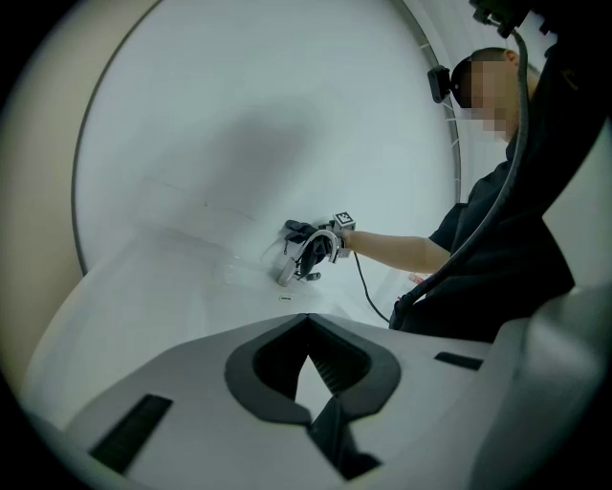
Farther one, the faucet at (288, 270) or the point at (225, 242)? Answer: The faucet at (288, 270).
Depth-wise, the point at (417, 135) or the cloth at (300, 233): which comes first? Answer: The cloth at (300, 233).
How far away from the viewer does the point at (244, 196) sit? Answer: Approximately 16.1 inches.
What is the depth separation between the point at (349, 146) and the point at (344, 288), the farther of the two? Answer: Approximately 13.8 inches.
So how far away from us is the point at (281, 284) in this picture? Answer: Approximately 20.8 inches.
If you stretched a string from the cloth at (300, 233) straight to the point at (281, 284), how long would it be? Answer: Approximately 8.0 inches.
